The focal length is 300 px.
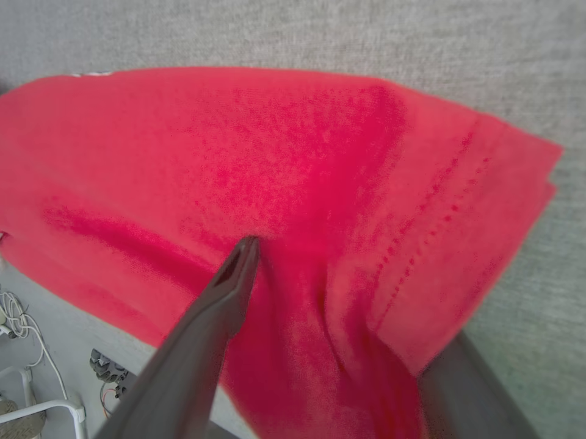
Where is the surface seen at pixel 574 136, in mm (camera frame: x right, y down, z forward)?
(64, -19, 63)

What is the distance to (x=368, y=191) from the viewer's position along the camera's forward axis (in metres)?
0.08

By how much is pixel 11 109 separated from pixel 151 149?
0.11 meters

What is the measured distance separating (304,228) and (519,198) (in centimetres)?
6.0

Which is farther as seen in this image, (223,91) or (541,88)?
(223,91)

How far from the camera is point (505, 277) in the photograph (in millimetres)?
76

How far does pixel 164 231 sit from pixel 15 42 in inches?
6.68

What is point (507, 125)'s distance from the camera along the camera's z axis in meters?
0.07

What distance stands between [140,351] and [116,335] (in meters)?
0.02

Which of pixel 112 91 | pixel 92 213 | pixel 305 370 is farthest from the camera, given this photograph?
pixel 92 213

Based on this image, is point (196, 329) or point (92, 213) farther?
point (92, 213)

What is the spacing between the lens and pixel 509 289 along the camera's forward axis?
2.99 inches

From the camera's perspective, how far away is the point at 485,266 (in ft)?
0.23

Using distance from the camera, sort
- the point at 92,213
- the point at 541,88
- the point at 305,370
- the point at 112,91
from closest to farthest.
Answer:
the point at 541,88 < the point at 305,370 < the point at 112,91 < the point at 92,213

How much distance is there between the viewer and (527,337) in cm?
7.6

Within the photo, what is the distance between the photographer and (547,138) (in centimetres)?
6.5

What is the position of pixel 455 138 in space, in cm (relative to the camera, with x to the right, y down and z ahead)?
(3.9, -2.0, 7.0)

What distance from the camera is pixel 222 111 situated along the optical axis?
0.10 m

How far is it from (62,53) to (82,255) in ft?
0.35

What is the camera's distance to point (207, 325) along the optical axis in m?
0.07

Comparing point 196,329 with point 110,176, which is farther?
point 110,176

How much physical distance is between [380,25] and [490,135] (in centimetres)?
4.1

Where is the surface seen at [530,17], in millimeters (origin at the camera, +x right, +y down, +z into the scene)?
(53, -46, 63)
